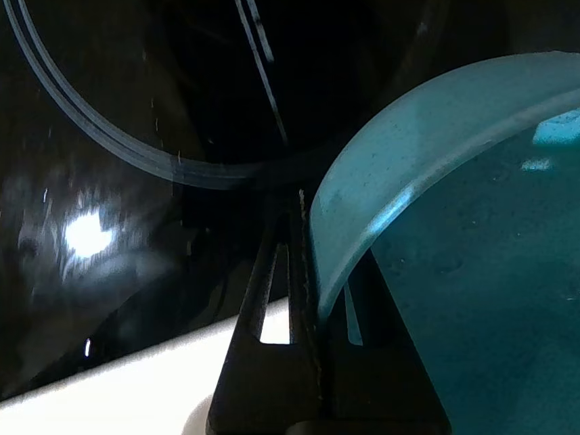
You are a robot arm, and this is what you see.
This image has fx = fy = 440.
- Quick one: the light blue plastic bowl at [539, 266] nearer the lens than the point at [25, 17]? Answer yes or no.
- Yes.
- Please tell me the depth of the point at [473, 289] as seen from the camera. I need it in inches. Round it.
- 6 inches.
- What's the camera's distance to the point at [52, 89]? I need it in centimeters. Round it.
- 20 centimeters.
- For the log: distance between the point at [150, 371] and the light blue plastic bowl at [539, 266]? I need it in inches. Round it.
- 8 inches.
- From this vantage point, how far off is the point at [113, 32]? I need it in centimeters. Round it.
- 20 centimeters.
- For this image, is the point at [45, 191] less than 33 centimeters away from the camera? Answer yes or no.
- Yes.
